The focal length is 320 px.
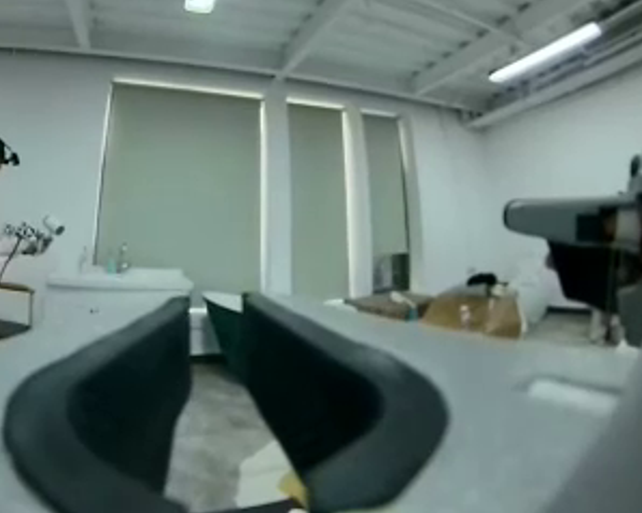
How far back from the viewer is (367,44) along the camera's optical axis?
2658 millimetres

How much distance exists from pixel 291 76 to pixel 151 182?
1.664m

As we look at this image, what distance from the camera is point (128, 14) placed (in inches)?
65.43

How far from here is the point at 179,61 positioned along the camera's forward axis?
2.196 m

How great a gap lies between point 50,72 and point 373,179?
345.0 cm

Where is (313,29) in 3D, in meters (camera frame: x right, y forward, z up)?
(0.046, 2.140, 1.703)

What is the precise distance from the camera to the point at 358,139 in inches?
134.56

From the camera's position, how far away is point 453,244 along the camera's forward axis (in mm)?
4205

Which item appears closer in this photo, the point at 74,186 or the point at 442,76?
the point at 74,186

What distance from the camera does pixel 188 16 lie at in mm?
1861

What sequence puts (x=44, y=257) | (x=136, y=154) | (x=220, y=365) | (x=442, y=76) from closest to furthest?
(x=44, y=257) → (x=136, y=154) → (x=220, y=365) → (x=442, y=76)

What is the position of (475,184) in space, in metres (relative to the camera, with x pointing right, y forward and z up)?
(2.095, 4.451, 0.843)

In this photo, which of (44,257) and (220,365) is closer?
(44,257)

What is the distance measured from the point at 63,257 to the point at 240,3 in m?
2.461

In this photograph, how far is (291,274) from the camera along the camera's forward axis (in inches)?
124.41

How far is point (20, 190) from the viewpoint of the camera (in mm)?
1822

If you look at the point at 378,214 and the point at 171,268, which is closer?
the point at 171,268

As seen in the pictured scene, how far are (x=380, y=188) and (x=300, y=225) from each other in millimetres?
1077

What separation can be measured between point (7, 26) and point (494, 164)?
5810mm

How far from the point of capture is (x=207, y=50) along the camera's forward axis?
2289 millimetres

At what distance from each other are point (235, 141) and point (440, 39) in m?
2.199

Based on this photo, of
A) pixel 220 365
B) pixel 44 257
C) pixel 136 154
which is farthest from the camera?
pixel 220 365

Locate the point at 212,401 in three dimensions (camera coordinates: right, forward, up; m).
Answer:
(-0.641, 2.127, -0.985)
